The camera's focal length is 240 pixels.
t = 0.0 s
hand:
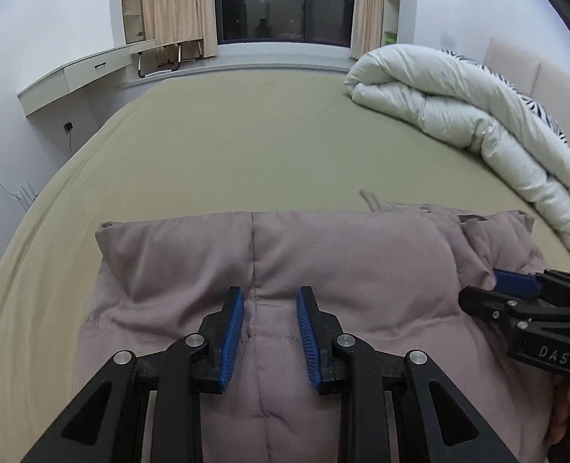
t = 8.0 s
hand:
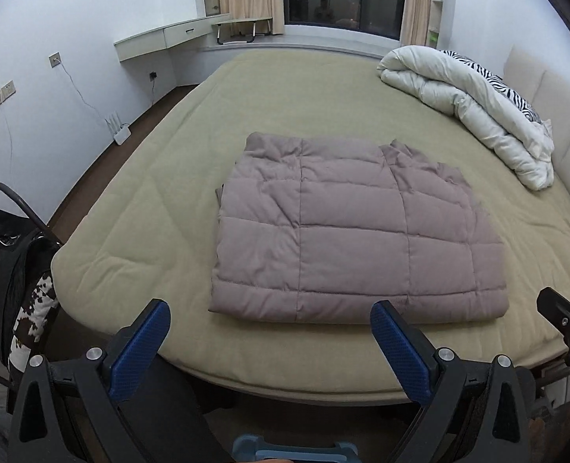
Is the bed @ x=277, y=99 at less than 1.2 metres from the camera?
yep
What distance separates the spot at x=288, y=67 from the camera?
It's about 1.043 metres away.
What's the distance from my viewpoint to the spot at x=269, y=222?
Approximately 0.255 metres.
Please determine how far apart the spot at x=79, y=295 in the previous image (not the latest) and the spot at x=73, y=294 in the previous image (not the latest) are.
Close to 0.012 metres.
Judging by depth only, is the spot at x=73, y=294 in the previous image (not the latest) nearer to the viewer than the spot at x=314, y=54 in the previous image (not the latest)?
yep
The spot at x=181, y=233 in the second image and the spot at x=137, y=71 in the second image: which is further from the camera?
It's the spot at x=137, y=71 in the second image.
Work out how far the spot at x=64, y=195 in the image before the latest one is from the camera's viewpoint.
I'd estimate 0.369 metres.
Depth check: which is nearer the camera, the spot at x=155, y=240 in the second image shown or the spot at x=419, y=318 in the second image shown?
I'd say the spot at x=419, y=318 in the second image shown.
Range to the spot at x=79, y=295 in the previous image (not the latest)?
The depth is 0.220 metres.
